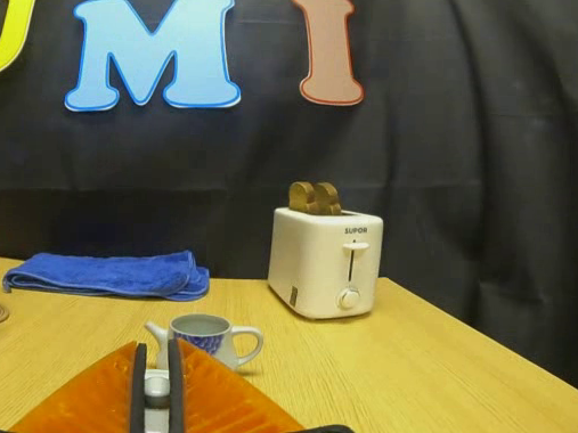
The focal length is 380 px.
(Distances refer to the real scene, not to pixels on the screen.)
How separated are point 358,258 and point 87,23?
2.409 ft

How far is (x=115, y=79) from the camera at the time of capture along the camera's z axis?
614mm

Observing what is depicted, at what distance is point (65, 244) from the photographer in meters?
0.636

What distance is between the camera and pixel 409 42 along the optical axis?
777mm

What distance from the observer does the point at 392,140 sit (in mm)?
786

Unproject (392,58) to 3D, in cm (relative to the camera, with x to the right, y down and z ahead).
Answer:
(27.6, -39.8, 77.4)

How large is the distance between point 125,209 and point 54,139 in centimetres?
22.2

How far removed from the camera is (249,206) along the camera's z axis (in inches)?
28.15

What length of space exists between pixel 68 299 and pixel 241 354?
298 millimetres

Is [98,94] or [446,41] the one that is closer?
[98,94]

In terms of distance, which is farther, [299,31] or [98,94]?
[299,31]

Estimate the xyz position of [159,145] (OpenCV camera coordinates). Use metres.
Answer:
(-0.244, -0.155, 0.652)

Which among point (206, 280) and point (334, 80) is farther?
point (334, 80)

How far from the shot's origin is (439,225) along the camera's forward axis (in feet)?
2.560

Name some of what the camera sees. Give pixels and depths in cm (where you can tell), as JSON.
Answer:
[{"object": "table", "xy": [425, 407]}, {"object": "teapot", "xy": [206, 338], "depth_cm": 30.4}, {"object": "lid", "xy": [157, 387], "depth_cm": 10.8}, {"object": "white toaster", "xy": [330, 261], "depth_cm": 50.7}, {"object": "blue towel", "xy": [106, 274], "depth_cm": 55.8}]

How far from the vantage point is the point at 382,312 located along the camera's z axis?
57.4 cm

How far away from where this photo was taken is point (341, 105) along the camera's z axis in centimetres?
74.8

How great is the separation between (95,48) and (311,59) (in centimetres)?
46.1
